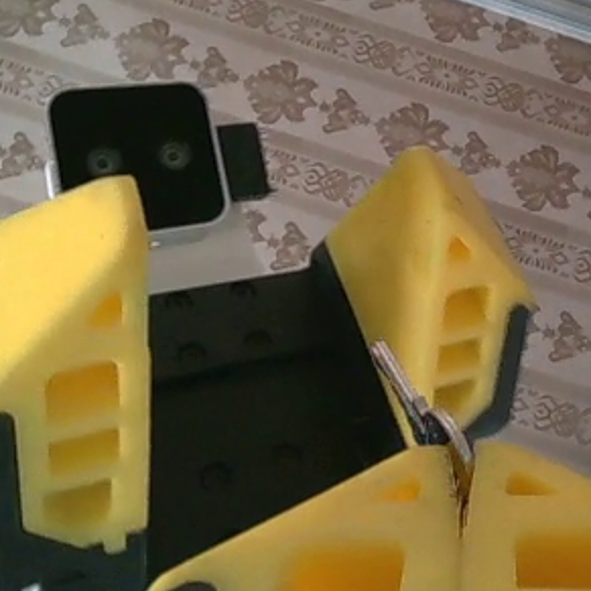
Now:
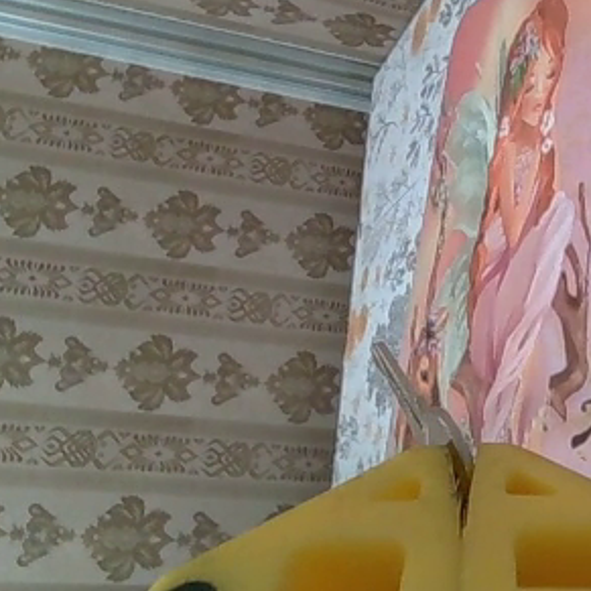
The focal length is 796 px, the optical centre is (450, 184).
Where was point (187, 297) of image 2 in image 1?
[538, 250]
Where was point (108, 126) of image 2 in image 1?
[483, 74]
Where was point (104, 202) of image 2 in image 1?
[472, 145]
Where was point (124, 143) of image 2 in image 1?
[497, 92]
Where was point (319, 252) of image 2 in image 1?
out of view
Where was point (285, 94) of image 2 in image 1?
out of view
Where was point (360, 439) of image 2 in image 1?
out of view
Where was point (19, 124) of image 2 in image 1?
[405, 61]
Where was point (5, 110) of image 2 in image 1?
[396, 48]
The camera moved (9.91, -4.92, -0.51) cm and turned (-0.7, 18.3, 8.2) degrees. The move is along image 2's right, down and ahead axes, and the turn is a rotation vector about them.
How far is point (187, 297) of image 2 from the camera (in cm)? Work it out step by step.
Match in image 1: (538, 250)
Lens distortion: small
Without the rotation = (538, 250) rotated by (0.7, -18.3, -8.2) degrees = (290, 246)
Disparity in x = 290 − 187 = 103 px
Pixels from centre = 290 − 450 = -160 px
Depth = (focal length × move right − pixels from centre × move ahead) / disparity = (796 × 9.91 − (-160) × (-0.51)) / 103 = (7888.36 − 81.6) / 103 = 7806.76 / 103 = 75.8 cm
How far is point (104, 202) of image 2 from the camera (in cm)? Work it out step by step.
Match in image 1: (472, 145)
Lens distortion: small
Without the rotation = (472, 145) rotated by (0.7, -18.3, -8.2) degrees = (205, 149)
Disparity in x = 205 − 104 = 101 px
Pixels from centre = 205 − 450 = -245 px
Depth = (focal length × move right − pixels from centre × move ahead) / disparity = (796 × 9.91 − (-245) × (-0.51)) / 101 = (7888.36 − 124.95) / 101 = 7763.41 / 101 = 76.9 cm
